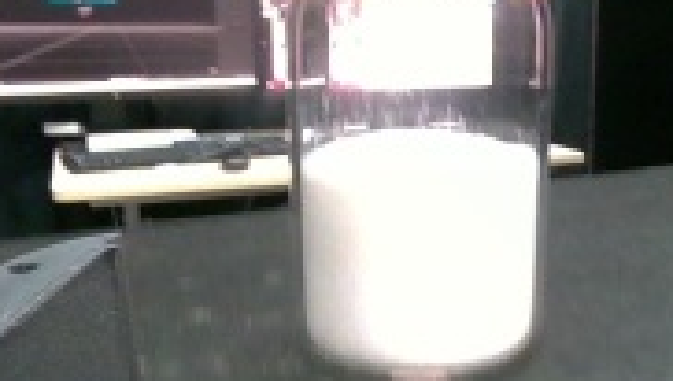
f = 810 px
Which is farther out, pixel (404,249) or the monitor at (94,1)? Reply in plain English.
Of pixel (404,249) and the monitor at (94,1), the more distant from the viewpoint is the monitor at (94,1).
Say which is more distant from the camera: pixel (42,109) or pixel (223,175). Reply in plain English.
As for pixel (42,109) and pixel (223,175), the farther away is pixel (42,109).
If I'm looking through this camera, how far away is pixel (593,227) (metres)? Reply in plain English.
The distance between the lens and pixel (593,227) is 0.3 m.
